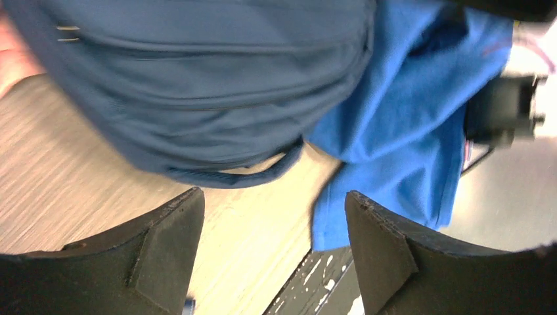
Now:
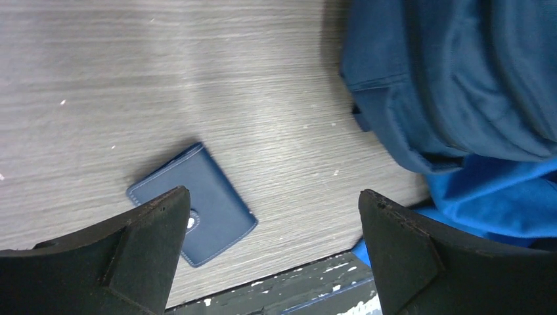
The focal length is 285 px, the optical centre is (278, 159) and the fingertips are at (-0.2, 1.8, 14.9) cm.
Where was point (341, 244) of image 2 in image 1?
[300, 249]
